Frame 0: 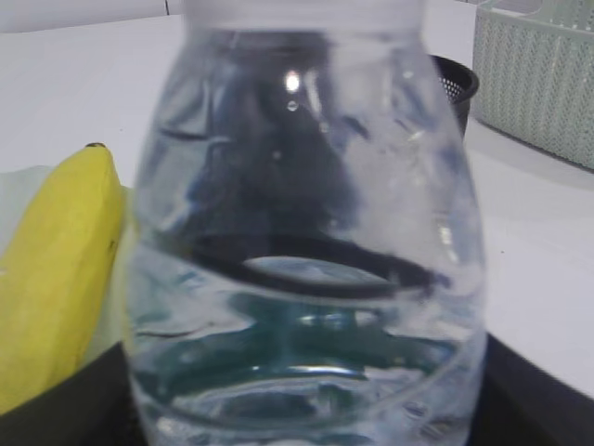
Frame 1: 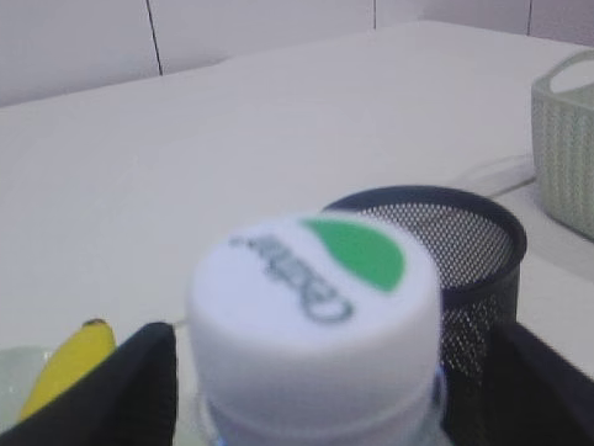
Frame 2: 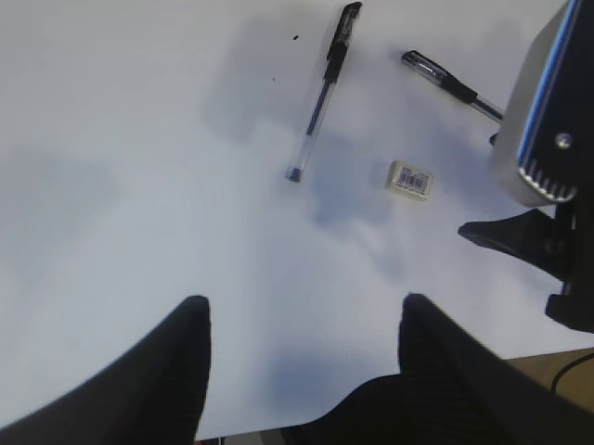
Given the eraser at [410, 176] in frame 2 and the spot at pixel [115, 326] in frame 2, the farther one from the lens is the eraser at [410, 176] in frame 2.
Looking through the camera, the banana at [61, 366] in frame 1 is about 229 millimetres away.
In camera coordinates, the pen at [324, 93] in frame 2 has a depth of 349 millimetres.
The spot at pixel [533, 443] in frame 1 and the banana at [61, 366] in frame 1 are 184 millimetres apart.
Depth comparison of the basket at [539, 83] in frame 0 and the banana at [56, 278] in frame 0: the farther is the basket.
